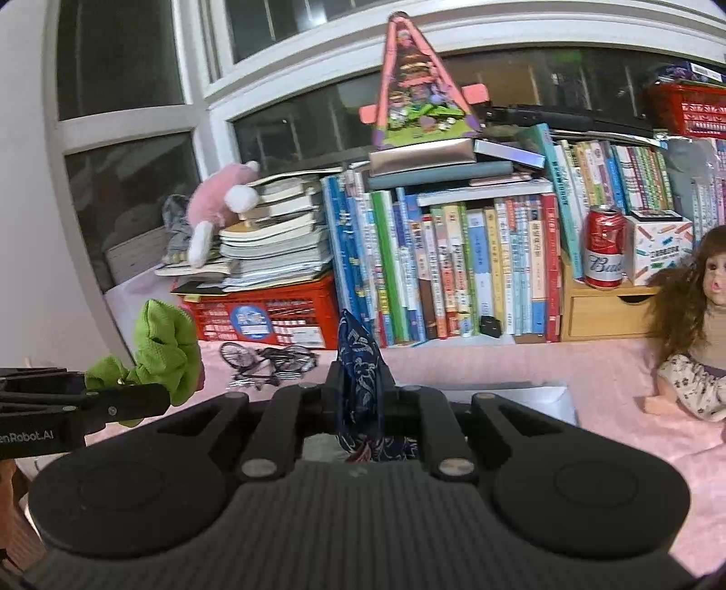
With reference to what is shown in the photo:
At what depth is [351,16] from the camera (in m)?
0.541

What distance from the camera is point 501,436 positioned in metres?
0.065

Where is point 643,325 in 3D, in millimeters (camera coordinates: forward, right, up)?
(390, 446, -57)

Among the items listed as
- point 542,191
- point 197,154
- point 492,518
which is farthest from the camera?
point 197,154

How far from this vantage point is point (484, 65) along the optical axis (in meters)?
0.532

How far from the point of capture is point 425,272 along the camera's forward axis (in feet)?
1.750

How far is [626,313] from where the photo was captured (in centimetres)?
40.1

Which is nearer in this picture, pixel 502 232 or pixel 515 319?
pixel 502 232

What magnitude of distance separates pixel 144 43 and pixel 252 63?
307 mm

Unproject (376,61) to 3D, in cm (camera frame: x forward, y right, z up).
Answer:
(56.6, 3.4, 45.6)

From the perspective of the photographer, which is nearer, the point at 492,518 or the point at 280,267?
the point at 492,518

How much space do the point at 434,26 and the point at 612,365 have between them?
0.659 meters

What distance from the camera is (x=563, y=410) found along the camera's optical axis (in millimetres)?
320

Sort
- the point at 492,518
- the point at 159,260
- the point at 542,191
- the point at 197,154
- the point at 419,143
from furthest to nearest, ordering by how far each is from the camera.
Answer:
the point at 197,154
the point at 159,260
the point at 419,143
the point at 542,191
the point at 492,518

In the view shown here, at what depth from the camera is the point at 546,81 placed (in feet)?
1.723

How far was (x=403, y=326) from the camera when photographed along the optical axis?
1.894ft

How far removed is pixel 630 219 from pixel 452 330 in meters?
0.356

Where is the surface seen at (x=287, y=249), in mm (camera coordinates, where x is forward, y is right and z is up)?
(528, -114, 64)

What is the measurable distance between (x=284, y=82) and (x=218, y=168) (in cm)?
29.2

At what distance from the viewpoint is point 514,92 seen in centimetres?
55.7

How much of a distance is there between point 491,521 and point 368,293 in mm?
512

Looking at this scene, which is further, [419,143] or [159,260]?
[159,260]

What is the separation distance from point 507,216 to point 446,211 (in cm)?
9.4
